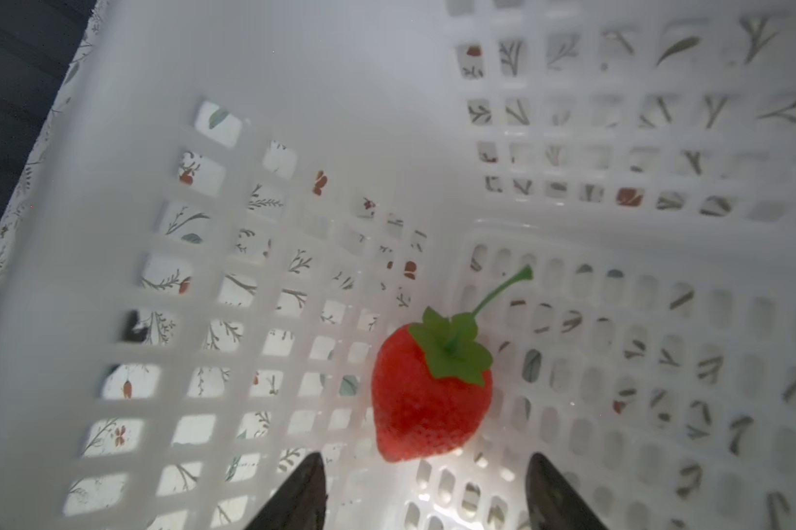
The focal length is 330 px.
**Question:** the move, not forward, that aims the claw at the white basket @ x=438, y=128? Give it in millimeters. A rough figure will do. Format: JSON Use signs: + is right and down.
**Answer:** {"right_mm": 2, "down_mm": -83}

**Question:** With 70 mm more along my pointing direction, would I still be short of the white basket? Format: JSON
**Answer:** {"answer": false}

